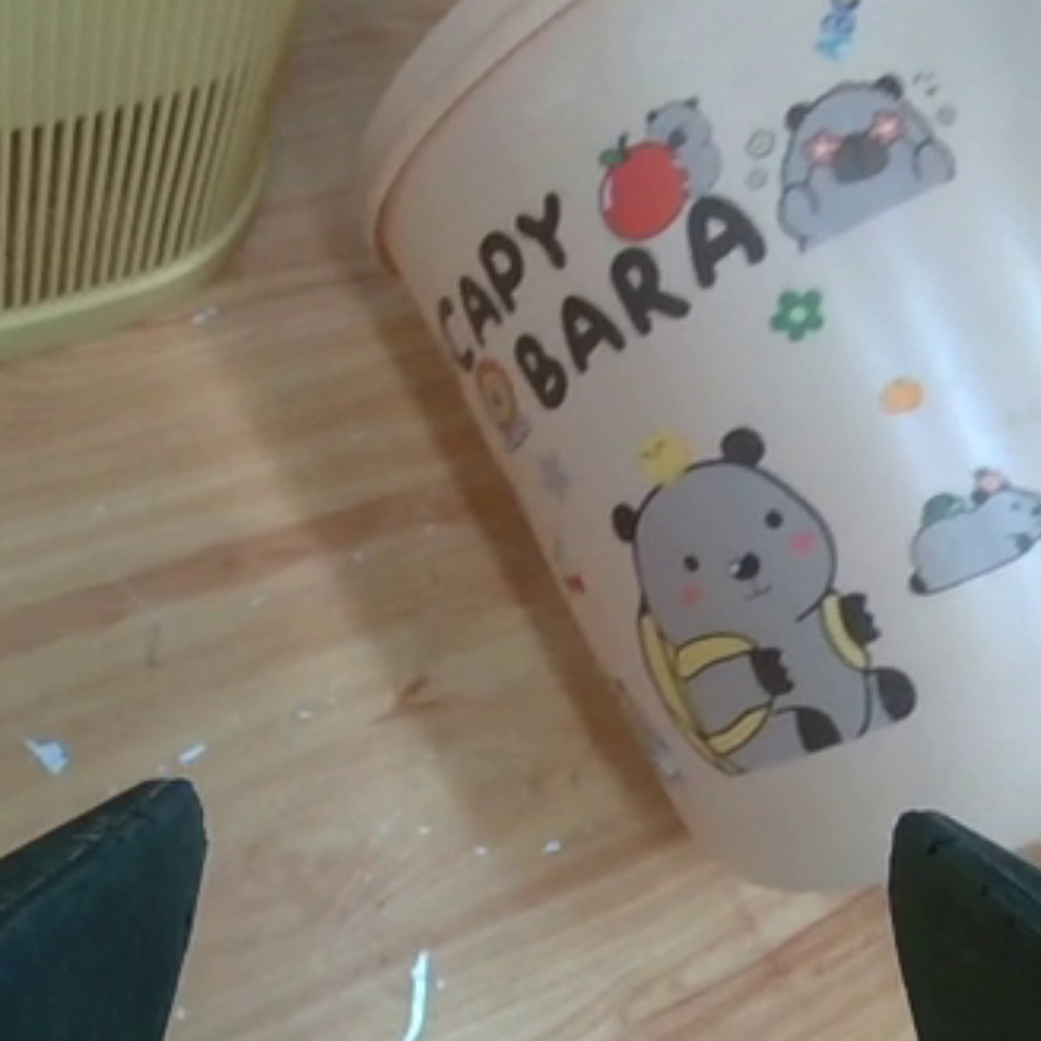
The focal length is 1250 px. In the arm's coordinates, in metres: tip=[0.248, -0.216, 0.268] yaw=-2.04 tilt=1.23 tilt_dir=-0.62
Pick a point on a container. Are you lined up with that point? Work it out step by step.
Container: at (804, 233)
Spot straight below the gripper: (202, 981)
Gap right in the image ~ 0.085 m
Gap up in the image ~ 0.157 m
Image right, in the arm's axes = (cos(yaw), sin(yaw)) = (cos(-2.04), sin(-2.04)) = (-0.452, -0.892)
Image up, in the arm's axes = (-sin(yaw), cos(yaw)) = (0.892, -0.452)
Move = gap right * image right + gap up * image up = 0.085 * (-0.452, -0.892) + 0.157 * (0.892, -0.452) = (0.102, -0.147) m
Target = tip + move = (0.248, -0.216) + (0.102, -0.147) = (0.350, -0.363) m
Distance to move = sqrt(0.102**2 + (-0.147)**2) = 0.179 m
Lined up (within 0.02 m)? 0.179 >= 0.02, so no
